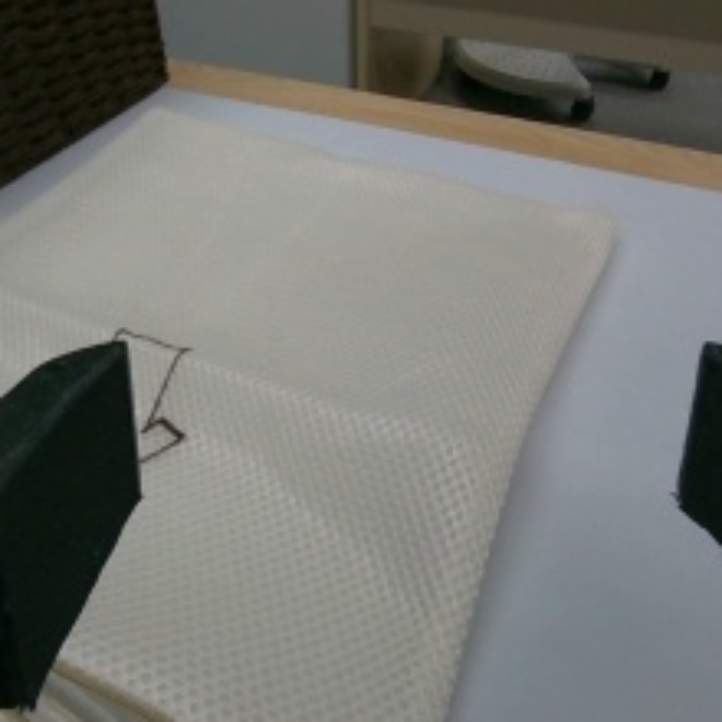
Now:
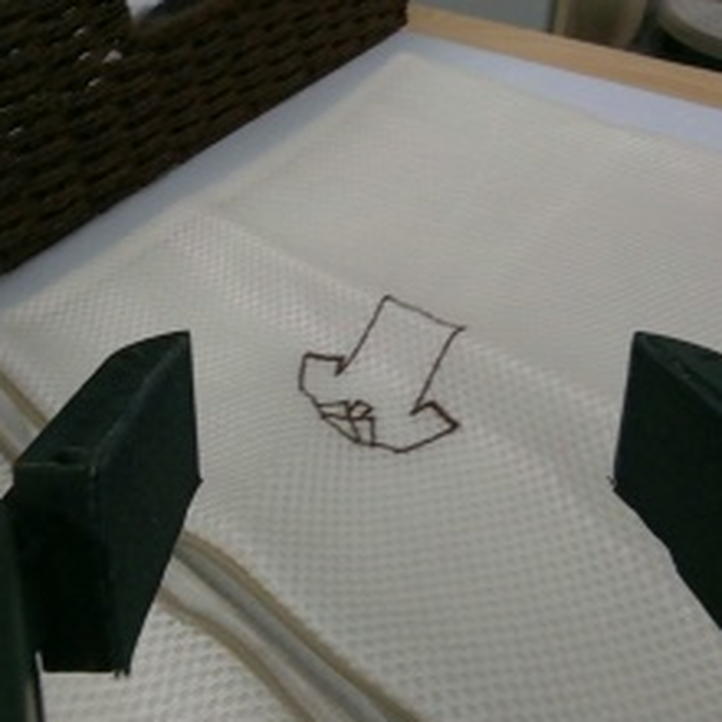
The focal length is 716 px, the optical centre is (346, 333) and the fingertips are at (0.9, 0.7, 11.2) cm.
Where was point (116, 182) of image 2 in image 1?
out of view
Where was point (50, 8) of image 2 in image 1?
out of view
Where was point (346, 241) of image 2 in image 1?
[90, 284]
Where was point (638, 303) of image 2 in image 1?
[351, 312]
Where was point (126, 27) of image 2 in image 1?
out of view
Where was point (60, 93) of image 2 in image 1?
out of view
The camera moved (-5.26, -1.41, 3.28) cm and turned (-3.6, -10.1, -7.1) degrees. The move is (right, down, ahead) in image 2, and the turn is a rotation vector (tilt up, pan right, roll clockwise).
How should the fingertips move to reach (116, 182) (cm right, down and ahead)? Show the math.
In image 1: out of view, so can't triangulate
Depth by eye ≈ 33.3 cm
Right of the camera = (x - centre x) × depth / focal length = (116 - 346) × 33.3 / 716 = -10.7 cm
Down from the camera = (y - centre y) × depth / focal length = (182 - 333) × 33.3 / 716 = -7.0 cm
Offset = (right, down, depth) - fingertips = (-10.7, -7.0, 33.3) - (0.9, 0.7, 11.2) = (-11.6, -7.7, 22.1) cm
Would closing now pinch that exact spot? no
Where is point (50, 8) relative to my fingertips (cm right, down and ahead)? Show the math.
In image 1: out of view, so can't triangulate
Depth by eye ≈ 27.6 cm
Right of the camera ≈ -11.5 cm
Down from the camera ≈ -12.7 cm
Offset = (right, down, depth) - fingertips = (-11.5, -12.7, 27.6) - (0.9, 0.7, 11.2) = (-12.4, -13.4, 16.4) cm
Would closing now pinch that exact spot? no
